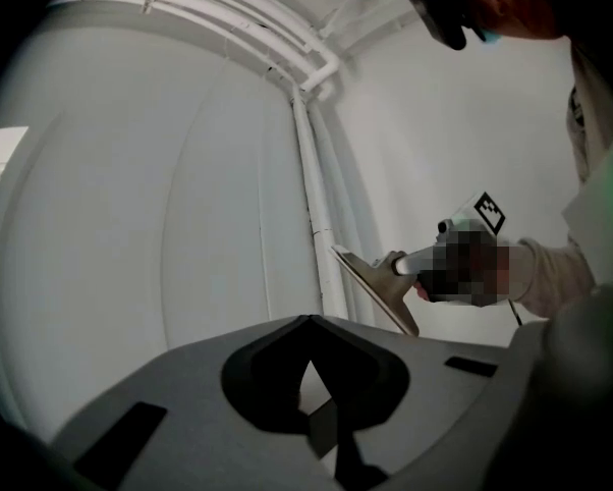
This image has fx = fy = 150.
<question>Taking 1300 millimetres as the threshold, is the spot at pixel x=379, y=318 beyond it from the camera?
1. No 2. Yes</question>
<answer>1.</answer>
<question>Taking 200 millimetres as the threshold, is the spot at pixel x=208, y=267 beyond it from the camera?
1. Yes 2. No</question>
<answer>1.</answer>
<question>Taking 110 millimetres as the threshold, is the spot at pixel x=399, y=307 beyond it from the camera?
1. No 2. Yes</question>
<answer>2.</answer>
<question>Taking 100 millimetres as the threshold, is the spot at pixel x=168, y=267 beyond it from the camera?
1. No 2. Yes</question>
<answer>2.</answer>
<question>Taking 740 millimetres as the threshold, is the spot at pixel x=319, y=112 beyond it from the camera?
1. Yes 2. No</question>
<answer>1.</answer>
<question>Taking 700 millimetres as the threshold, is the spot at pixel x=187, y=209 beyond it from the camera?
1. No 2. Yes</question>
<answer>1.</answer>
